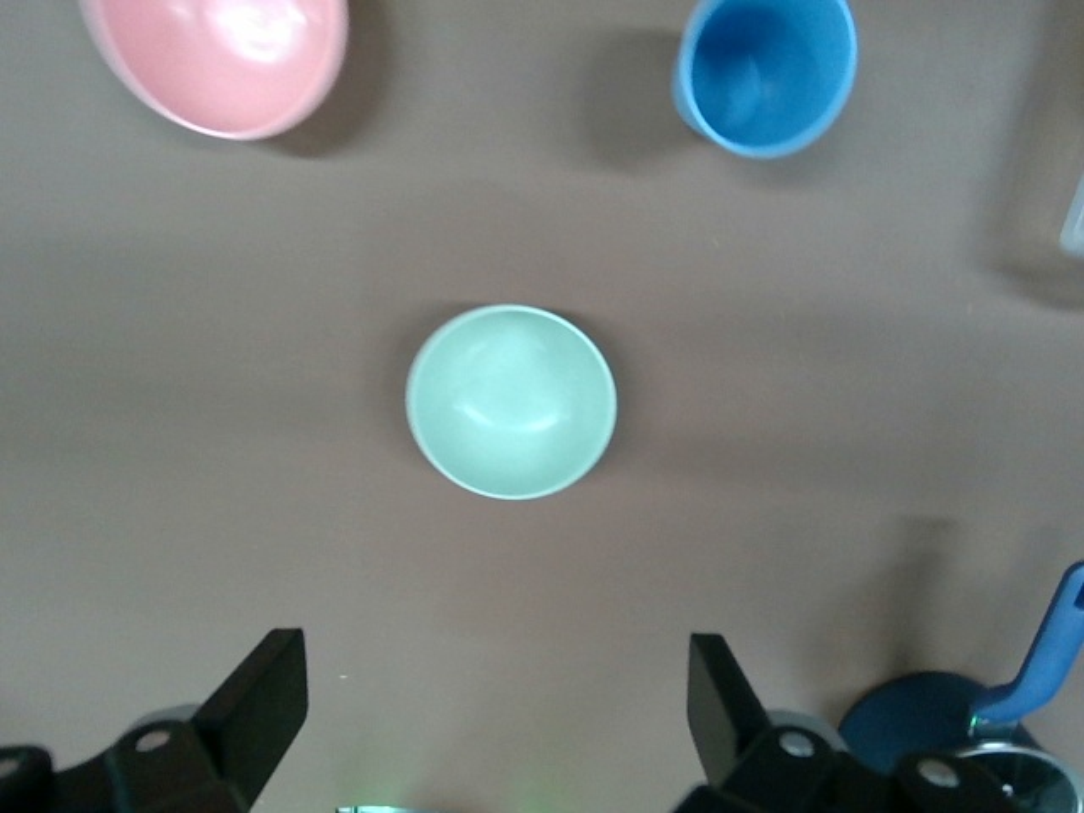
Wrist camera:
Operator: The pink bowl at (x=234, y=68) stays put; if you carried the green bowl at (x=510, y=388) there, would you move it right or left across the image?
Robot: Left.
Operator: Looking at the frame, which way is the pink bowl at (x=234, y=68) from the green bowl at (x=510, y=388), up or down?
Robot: Up.
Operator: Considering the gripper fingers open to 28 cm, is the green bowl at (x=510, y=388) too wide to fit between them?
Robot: No.
